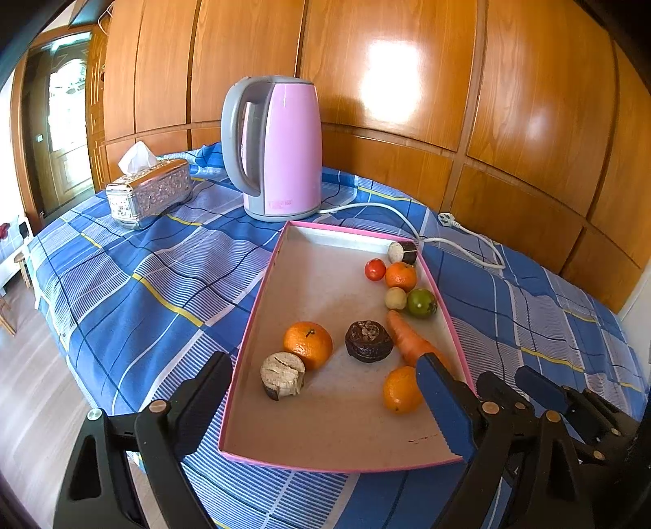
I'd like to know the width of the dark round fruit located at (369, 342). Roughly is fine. 42 millimeters.
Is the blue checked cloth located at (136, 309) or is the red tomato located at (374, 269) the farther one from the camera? The red tomato.
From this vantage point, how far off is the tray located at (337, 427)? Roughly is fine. 162 millimeters.
